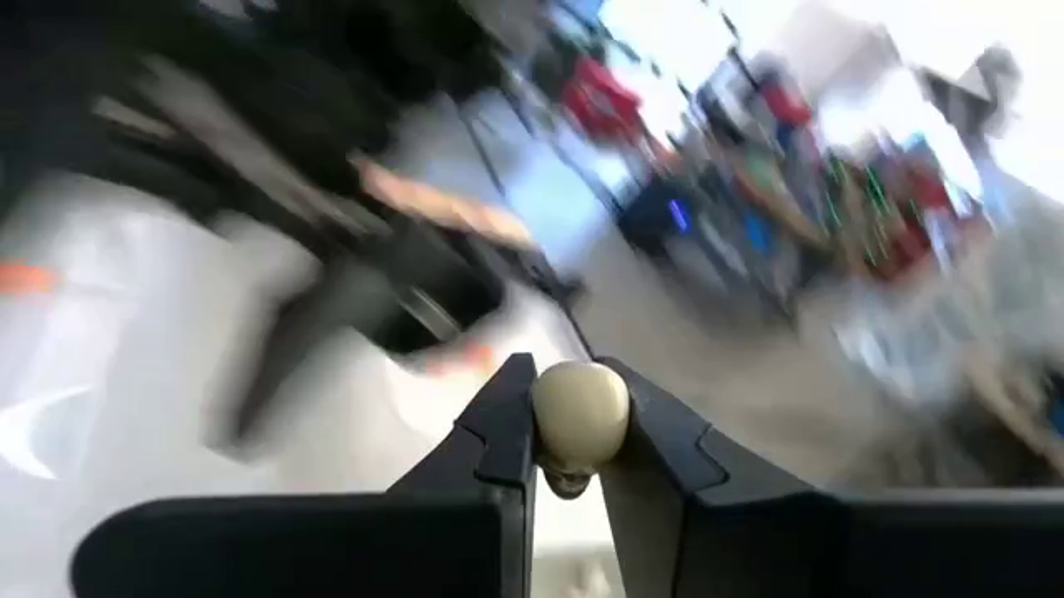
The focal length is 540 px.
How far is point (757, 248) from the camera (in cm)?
351.1
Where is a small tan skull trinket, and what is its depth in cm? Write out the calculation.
Location: (577, 419)
Endpoints: (576, 361), (590, 477)
Span in pixels = sqrt((590 - 576)^2 + (477 - 361)^2) = 117 px
True span: about 1.9 cm
Depth = focal length * true span / span in pixels = 540 * 1.9 / 117 = 8.8 cm
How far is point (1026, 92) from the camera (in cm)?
303.1
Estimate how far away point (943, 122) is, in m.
3.144
